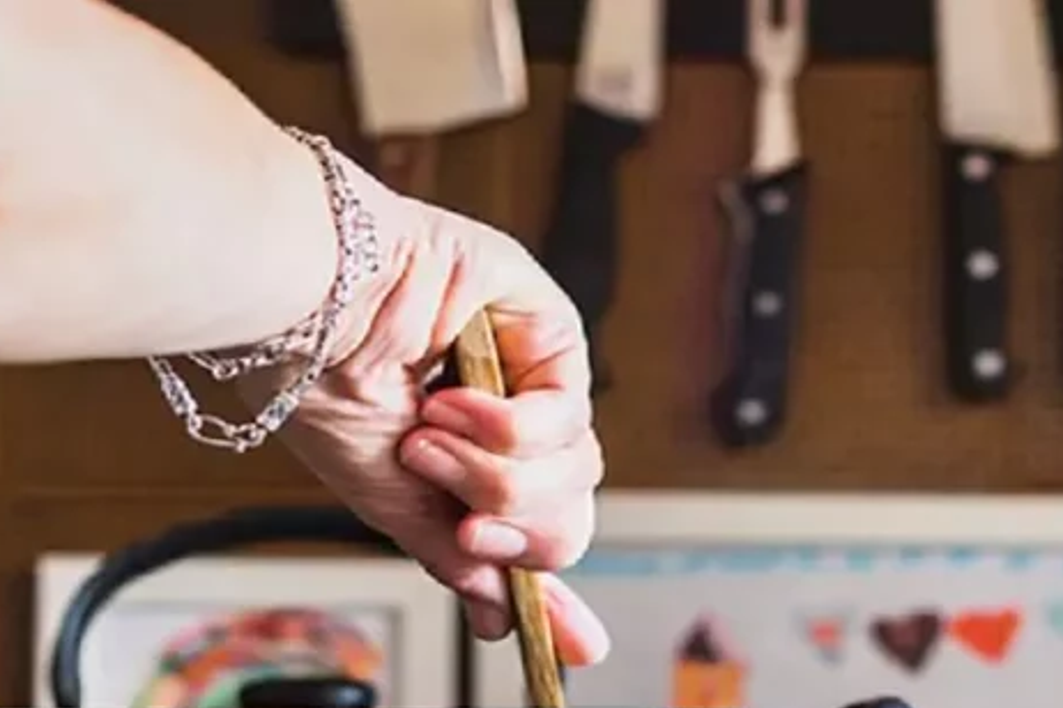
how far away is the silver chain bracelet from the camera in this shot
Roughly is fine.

About 1.06 m from the camera.

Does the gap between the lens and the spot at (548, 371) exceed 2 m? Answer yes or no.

No.

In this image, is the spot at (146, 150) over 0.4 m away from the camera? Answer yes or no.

Yes.

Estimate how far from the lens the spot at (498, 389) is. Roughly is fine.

Estimated at 1.17 m.

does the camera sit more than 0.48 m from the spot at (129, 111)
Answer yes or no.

Yes.

